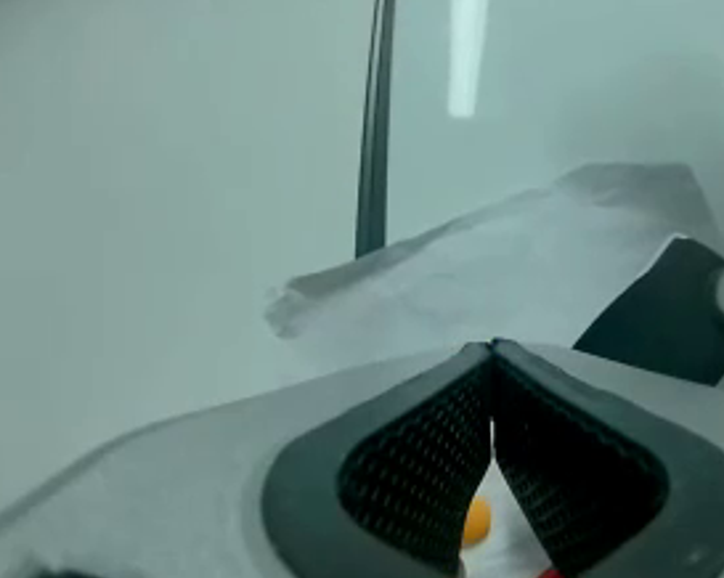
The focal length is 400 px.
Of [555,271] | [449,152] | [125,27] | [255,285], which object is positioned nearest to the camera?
[555,271]

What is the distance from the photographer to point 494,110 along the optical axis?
0.27 m

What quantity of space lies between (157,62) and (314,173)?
0.53m

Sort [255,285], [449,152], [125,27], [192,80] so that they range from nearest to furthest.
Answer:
[449,152]
[255,285]
[192,80]
[125,27]

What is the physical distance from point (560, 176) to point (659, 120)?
0.348 ft

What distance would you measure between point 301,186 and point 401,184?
43.2cm

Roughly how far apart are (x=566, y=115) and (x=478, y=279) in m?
0.15

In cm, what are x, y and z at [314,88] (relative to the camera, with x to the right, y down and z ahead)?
(-10.7, -37.3, 71.8)

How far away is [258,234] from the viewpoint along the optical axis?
26.30 inches

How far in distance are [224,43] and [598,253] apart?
35.47 inches

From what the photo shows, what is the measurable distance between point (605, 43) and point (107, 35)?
1195 mm

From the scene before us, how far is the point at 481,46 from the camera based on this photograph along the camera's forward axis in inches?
11.15

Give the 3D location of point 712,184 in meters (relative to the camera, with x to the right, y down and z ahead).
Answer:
(0.255, -0.060, 0.217)

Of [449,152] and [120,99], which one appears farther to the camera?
[120,99]

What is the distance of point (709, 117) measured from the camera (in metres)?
0.23

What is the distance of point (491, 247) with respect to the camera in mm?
240

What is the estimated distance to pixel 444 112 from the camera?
0.909 feet

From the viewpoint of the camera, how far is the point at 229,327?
0.65 metres

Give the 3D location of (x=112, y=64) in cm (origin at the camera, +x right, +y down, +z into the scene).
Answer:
(-64.4, -48.4, 85.4)

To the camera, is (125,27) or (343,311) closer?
(343,311)

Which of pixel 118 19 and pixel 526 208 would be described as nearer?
pixel 526 208

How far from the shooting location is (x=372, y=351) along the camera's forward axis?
0.818 ft

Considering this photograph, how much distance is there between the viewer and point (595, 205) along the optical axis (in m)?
0.23
